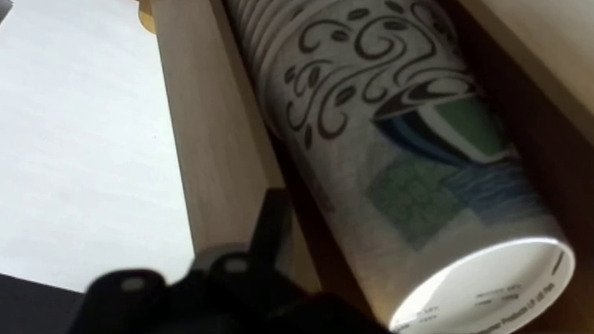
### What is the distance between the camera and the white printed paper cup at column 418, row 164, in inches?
7 inches

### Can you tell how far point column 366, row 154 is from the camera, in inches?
7 inches

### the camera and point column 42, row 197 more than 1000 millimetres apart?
No

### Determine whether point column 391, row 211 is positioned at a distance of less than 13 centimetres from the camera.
No

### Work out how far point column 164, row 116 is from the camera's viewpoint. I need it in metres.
0.63 metres

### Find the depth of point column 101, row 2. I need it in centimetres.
52 centimetres

